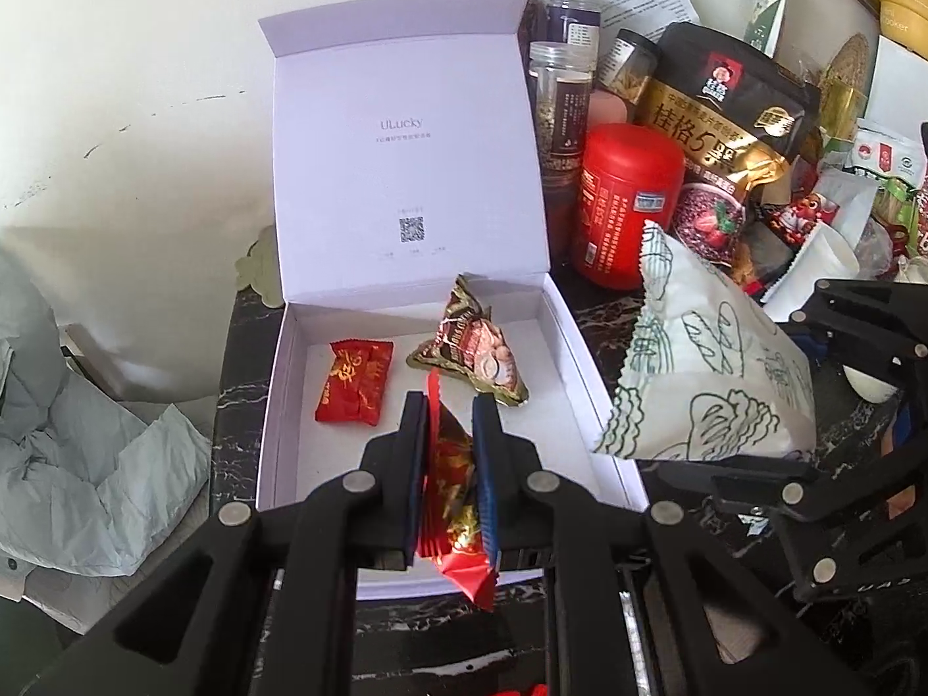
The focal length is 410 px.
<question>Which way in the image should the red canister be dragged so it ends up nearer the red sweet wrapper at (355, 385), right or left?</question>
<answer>left</answer>
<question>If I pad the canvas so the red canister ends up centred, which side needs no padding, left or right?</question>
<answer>left</answer>
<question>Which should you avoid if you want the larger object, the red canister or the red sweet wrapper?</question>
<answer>the red sweet wrapper</answer>
